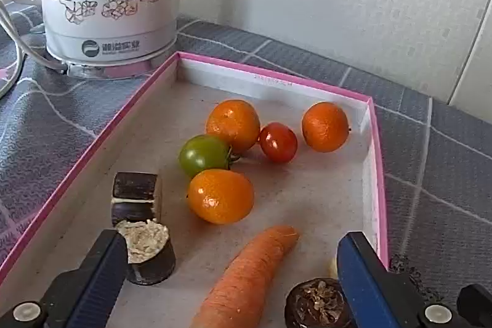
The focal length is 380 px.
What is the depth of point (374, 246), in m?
0.209
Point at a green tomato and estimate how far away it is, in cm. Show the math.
Location: (204, 153)
Opposite edges: (178, 161), (229, 147)
Size in the image = sqrt((229 - 178)^2 + (161 - 147)^2) = 53 px
True size ≈ 3.6 cm
Distance from the camera = focal length * true size / size in the image = 380 * 3.6 / 53 = 25.8 cm
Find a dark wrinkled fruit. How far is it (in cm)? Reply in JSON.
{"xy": [320, 315], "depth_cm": 16.7}
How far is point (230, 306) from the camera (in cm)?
16.0
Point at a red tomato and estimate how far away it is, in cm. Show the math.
Location: (277, 142)
Opposite edges: (263, 127), (293, 158)
Size in the image = sqrt((293 - 263)^2 + (158 - 127)^2) = 43 px
True size ≈ 3.2 cm
Distance from the camera = focal length * true size / size in the image = 380 * 3.2 / 43 = 28.3 cm
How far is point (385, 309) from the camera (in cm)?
7.4
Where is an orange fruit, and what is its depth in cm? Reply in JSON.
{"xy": [220, 195], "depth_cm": 21.5}
